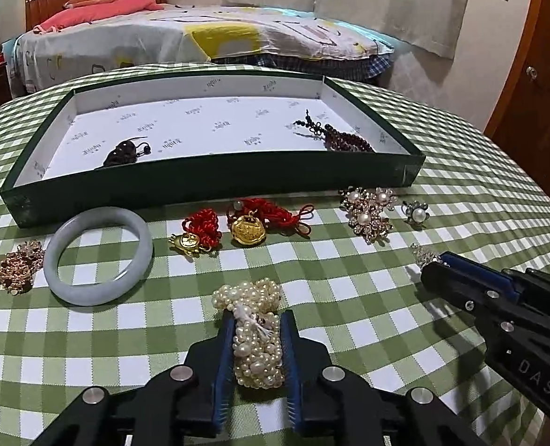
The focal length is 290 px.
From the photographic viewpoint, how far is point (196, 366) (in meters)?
0.080

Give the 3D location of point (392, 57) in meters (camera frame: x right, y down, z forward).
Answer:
(0.725, -1.023, 1.446)

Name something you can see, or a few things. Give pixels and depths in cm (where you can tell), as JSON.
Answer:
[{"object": "pearl strand", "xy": [253, 334]}, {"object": "tray", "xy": [211, 177], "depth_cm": 17.8}]

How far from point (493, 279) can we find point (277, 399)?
128 mm

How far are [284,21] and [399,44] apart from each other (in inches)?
33.22

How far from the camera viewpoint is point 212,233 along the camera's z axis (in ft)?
0.520

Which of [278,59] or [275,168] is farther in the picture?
[278,59]

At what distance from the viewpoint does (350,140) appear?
0.276m

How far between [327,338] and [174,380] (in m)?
0.083

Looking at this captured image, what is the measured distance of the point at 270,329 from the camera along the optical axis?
0.115m

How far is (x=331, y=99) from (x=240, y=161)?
0.785ft

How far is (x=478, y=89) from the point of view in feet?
4.056

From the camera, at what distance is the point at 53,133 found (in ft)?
0.685

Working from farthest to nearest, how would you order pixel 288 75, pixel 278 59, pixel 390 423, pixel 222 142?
1. pixel 278 59
2. pixel 288 75
3. pixel 222 142
4. pixel 390 423

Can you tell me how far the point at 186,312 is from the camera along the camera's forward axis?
0.430 ft

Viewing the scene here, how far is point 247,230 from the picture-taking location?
0.165m

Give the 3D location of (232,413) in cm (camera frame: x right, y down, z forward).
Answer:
(-1.7, 7.9, 10.0)
